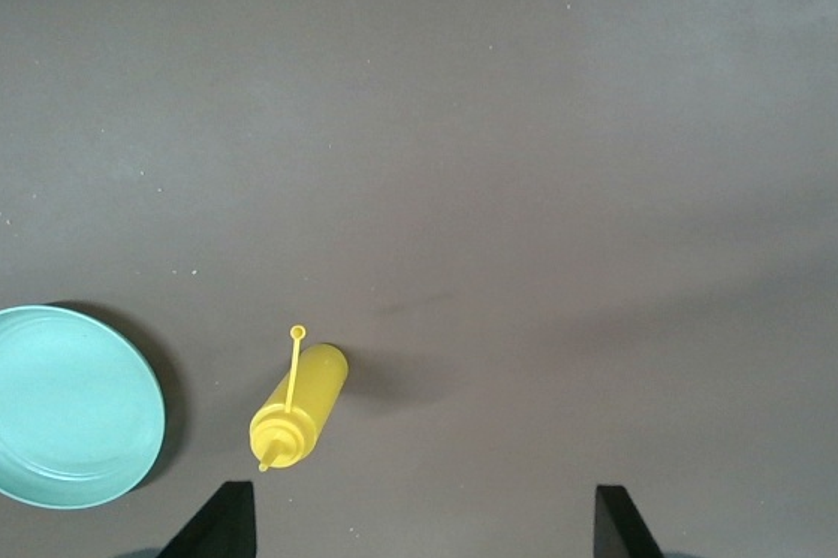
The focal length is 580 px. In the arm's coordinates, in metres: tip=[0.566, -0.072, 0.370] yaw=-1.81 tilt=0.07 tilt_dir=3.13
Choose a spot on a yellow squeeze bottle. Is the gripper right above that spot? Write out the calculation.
Yellow squeeze bottle: at (288, 425)
Where the gripper would land: (446, 278)
Gap right in the picture ≈ -0.108 m
Gap up in the picture ≈ -0.076 m
Picture right, in the arm's axes = (cos(yaw), sin(yaw)) = (cos(-1.81), sin(-1.81)) = (-0.237, -0.972)
Picture up, in the arm's axes = (-sin(yaw), cos(yaw)) = (0.972, -0.237)
Move = gap right × picture right + gap up × picture up = -0.108 × (-0.237, -0.972) + (-0.076) × (0.972, -0.237) = (-0.048, 0.123) m
Target = tip + move = (0.566, -0.072) + (-0.048, 0.123) = (0.518, 0.051) m
Length of the move = √((-0.048)² + 0.123²) = 0.132 m
Lined up (within 0.02 m)? 0.132 ≥ 0.02, so no
